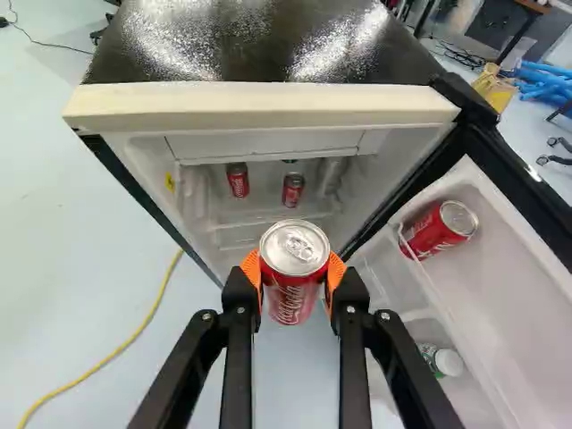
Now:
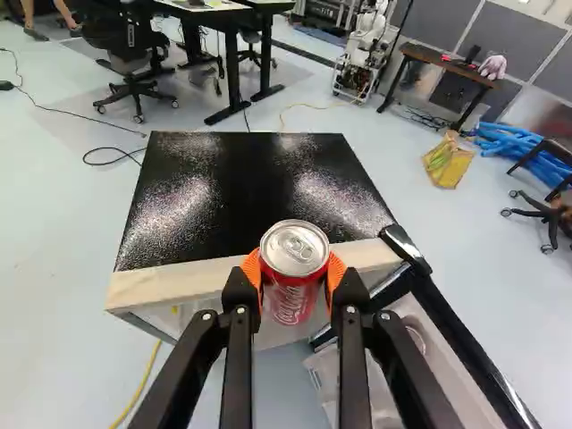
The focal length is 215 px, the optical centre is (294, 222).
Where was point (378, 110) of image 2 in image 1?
hidden
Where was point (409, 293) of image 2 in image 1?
[465, 156]
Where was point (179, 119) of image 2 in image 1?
hidden
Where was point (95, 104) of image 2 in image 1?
[92, 35]
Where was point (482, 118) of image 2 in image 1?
[524, 56]
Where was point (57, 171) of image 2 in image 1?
[57, 104]
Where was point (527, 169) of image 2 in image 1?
[569, 116]
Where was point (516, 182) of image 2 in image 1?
[556, 130]
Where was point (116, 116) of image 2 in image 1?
hidden
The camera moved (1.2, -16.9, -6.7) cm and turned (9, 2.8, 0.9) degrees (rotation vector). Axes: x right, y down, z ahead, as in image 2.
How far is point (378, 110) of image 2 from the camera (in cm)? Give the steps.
Same point in image 1: hidden, so can't triangulate
Depth by eye ≈ 270.1 cm
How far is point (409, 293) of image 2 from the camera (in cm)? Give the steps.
Same point in image 1: (465, 156)
Lens distortion: small
With the camera's turn undone = (465, 156) rotated by (-9, -2.8, -0.9) degrees = (442, 191)
Disparity in y = 191 − 293 = -102 px
Pixels from centre = 191 − 222 = -31 px
Depth = (focal length × move down − pixels from centre × move ahead) ÷ disparity = (215 × (-16.9) − (-31) × (-6.7)) ÷ (-102) = (-3633.5 − 207.7) ÷ (-102) = -3841.2 ÷ (-102) = 37.7 cm
